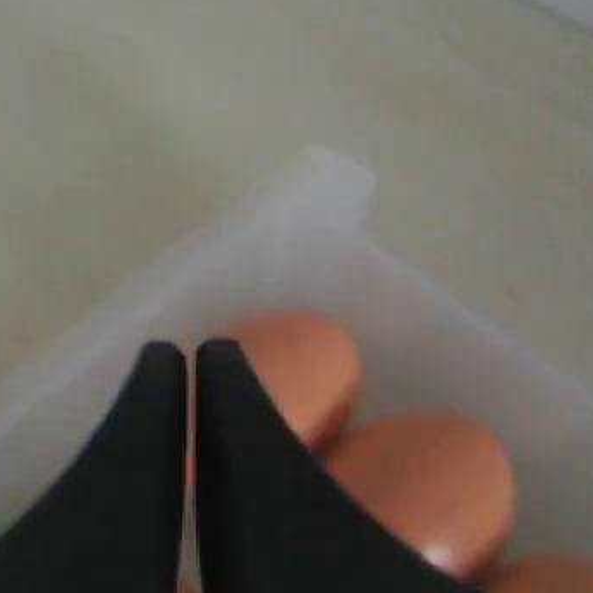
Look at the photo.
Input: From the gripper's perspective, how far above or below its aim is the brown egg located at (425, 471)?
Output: Down 6.3 centimeters
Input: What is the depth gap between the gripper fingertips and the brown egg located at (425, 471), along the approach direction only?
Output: Approx. 6.0 centimeters
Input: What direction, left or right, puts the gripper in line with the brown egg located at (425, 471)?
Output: Right
